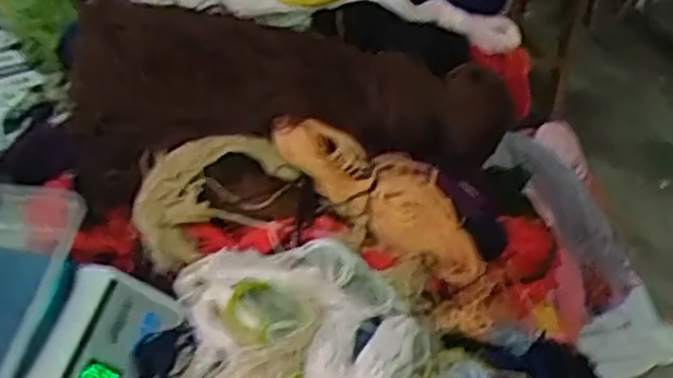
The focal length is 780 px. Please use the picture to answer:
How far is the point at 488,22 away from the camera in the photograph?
0.80 metres

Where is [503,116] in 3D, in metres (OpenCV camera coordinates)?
(0.146, -0.063, 0.679)

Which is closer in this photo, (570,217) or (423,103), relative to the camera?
(423,103)

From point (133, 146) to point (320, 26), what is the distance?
204 mm

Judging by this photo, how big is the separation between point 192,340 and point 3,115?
1.269 feet

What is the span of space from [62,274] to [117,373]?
8.2 cm

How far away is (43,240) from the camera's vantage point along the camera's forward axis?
0.61 meters

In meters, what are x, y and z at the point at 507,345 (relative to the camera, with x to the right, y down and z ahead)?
(0.141, 0.129, 0.639)

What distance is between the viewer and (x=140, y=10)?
26.71 inches

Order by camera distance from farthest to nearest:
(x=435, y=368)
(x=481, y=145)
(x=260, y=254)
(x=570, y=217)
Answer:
(x=570, y=217) > (x=481, y=145) > (x=260, y=254) > (x=435, y=368)

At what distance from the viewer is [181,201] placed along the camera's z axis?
650 mm

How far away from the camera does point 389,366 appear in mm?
527

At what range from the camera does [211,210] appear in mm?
651

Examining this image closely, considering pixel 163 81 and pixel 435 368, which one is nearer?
pixel 435 368

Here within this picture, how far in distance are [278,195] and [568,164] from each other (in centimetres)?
103.7

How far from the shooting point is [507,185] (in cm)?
76.8

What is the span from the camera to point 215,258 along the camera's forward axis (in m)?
0.62

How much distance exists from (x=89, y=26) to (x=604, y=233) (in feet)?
3.89

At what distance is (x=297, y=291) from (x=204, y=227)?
115 millimetres

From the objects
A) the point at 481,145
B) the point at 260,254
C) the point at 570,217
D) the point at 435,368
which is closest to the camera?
the point at 435,368

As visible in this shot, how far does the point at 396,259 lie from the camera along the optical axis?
0.65m

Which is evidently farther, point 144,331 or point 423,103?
point 423,103

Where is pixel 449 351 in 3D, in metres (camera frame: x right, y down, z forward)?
(0.088, 0.126, 0.605)
